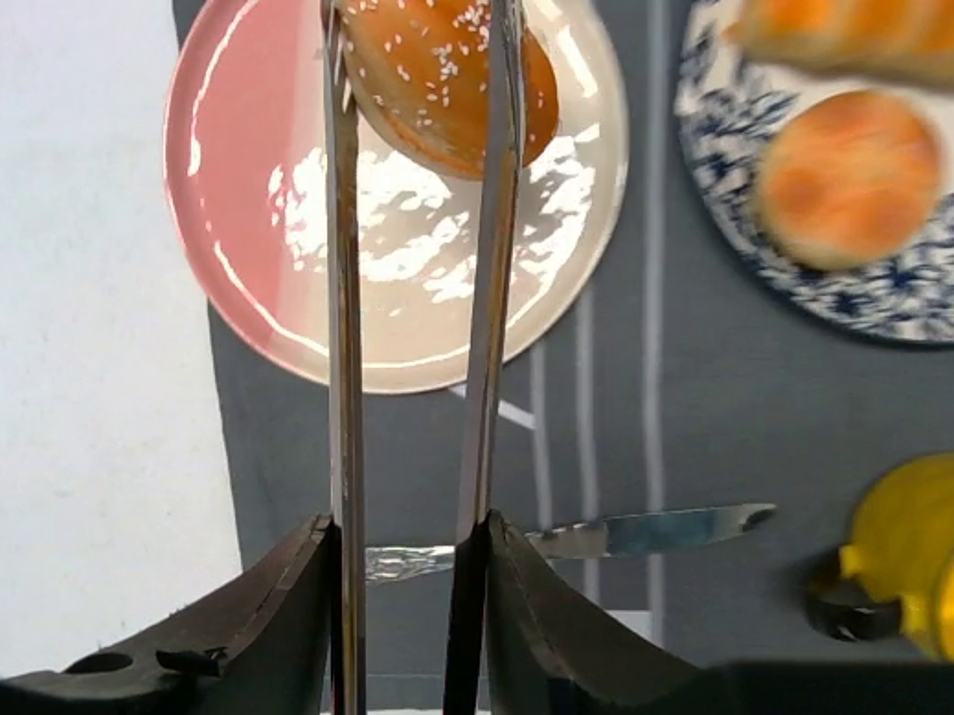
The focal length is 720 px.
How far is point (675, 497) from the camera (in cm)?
33.9
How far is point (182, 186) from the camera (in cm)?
33.8
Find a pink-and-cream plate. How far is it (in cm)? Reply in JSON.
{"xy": [243, 155], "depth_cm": 33.3}
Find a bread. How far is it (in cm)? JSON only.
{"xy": [848, 182], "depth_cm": 26.6}
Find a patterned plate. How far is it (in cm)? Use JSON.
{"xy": [942, 293], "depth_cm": 30.0}
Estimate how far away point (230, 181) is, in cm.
33.6
